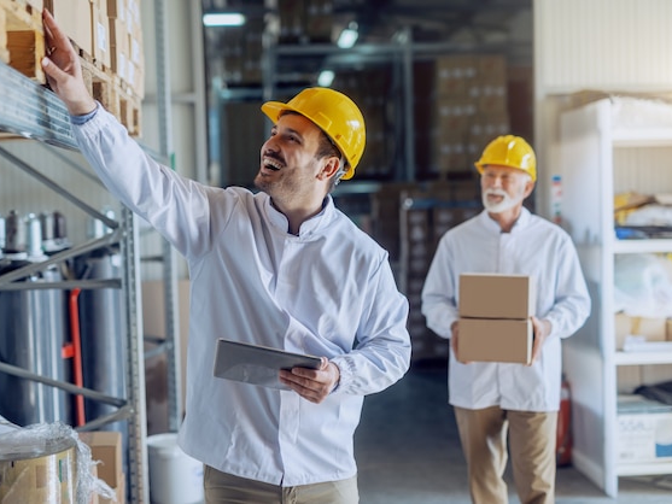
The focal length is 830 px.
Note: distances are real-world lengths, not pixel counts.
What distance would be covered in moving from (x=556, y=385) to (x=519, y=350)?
0.54 meters

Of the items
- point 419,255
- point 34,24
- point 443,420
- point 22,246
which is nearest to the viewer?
point 34,24

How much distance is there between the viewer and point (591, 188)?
602cm

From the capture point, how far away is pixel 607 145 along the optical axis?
5734 millimetres

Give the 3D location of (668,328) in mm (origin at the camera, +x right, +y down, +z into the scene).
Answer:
(2432, 560, 6081)

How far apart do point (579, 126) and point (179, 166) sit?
3.22 metres

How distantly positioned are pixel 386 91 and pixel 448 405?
16.3 feet

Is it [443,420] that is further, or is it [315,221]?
[443,420]

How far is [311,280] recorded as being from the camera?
2.88 metres

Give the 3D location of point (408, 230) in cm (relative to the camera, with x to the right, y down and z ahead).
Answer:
(92, -27, 1057)

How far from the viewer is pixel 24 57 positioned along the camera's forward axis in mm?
2256

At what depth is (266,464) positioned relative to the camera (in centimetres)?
274

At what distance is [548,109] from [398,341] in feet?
13.7

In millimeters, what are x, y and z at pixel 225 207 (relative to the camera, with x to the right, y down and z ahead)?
(-394, -156, 2923)

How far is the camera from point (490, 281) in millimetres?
4363

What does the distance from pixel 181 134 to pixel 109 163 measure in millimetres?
4645

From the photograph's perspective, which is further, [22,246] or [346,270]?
[22,246]

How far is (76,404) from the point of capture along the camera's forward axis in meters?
4.72

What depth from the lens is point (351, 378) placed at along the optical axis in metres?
2.76

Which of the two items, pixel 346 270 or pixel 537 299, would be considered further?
pixel 537 299

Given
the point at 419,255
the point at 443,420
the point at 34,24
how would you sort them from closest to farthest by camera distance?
the point at 34,24 < the point at 443,420 < the point at 419,255

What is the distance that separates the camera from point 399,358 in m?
2.94

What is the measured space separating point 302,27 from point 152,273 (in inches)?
203
